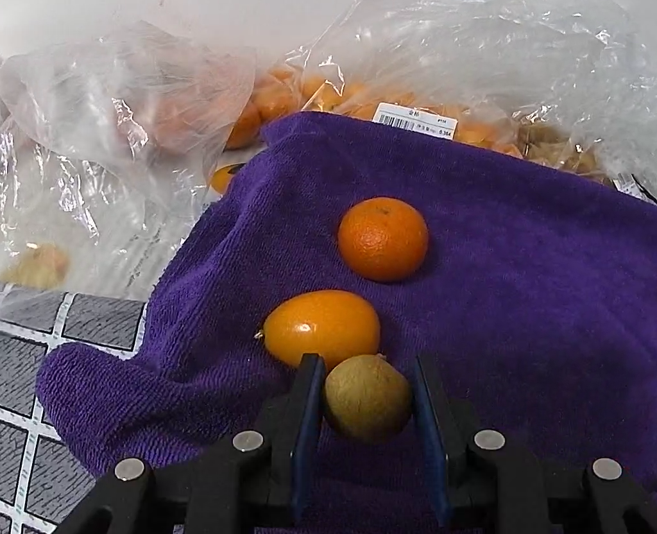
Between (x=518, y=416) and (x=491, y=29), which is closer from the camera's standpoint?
(x=518, y=416)

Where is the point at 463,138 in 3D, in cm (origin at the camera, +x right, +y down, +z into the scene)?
(9.0, -8.7, 24.6)

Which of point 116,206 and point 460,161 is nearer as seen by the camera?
point 116,206

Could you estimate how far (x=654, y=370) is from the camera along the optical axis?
0.495 ft

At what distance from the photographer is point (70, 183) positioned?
0.606ft

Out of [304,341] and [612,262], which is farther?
[612,262]

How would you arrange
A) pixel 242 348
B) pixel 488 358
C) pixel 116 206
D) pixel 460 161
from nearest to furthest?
pixel 242 348 → pixel 488 358 → pixel 116 206 → pixel 460 161

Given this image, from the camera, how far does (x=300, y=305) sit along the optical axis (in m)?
0.138

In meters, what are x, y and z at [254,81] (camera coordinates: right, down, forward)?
(-0.052, -0.125, 0.244)

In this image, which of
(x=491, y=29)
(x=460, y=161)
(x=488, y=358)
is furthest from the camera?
(x=491, y=29)

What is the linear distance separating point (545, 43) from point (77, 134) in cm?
35.2

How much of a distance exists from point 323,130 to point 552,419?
19.0cm

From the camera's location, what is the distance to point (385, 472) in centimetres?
11.9

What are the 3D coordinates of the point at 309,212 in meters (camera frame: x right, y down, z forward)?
(-0.009, -0.026, 0.186)

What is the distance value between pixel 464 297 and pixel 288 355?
9.3 cm

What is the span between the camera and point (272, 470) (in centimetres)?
7.2

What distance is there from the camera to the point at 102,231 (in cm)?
18.4

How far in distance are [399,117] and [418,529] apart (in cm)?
24.0

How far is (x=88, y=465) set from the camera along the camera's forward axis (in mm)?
85

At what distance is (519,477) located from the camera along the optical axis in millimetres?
60

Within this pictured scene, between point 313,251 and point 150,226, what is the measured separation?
92 millimetres

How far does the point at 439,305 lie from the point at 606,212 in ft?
0.490

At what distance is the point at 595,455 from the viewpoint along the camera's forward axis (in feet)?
0.404
